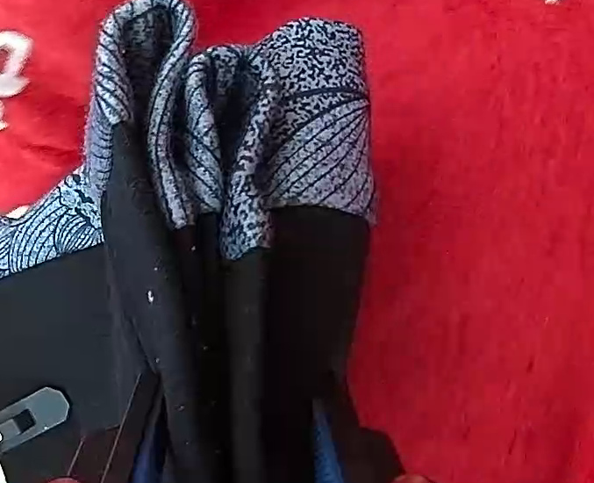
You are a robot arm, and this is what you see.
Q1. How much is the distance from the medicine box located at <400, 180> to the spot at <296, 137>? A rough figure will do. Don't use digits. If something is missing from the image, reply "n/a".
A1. n/a

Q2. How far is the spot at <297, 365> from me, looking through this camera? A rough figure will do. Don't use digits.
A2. Twelve centimetres

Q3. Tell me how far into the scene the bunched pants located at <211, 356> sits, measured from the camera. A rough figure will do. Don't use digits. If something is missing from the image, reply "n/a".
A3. Eleven centimetres

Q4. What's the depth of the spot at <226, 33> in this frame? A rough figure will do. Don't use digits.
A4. Twenty-three centimetres

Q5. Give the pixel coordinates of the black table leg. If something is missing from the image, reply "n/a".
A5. n/a

